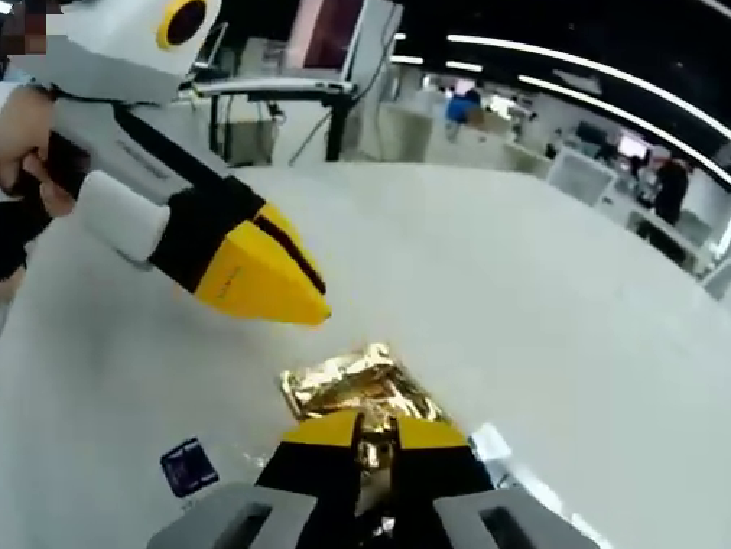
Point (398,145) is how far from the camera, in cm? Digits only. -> 311.5
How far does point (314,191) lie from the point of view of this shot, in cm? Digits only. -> 36.1
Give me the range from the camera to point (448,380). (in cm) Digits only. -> 15.9
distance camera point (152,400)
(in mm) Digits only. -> 112
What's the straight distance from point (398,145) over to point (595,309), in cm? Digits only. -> 321.2
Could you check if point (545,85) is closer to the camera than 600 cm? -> yes
